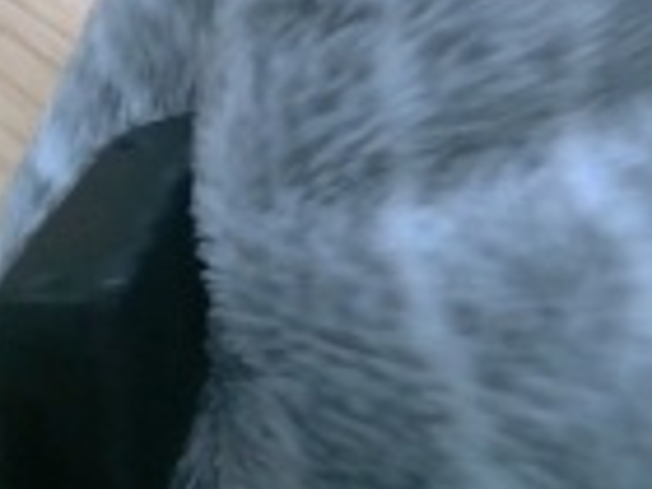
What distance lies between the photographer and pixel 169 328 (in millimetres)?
80

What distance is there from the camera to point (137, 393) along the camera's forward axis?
75 millimetres

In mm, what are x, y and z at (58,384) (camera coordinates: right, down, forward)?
(-18, 9, 71)

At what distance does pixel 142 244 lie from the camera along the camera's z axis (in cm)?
7.7

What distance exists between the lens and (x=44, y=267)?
7.4 cm

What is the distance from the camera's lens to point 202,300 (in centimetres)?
8.7

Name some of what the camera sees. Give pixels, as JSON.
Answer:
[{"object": "grey fluffy cloth", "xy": [640, 34]}]

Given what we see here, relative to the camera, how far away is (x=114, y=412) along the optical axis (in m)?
0.072

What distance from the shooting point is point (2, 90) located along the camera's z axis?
150 millimetres

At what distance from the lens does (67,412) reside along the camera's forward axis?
72 millimetres

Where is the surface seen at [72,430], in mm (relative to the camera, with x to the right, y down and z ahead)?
(-17, 12, 72)
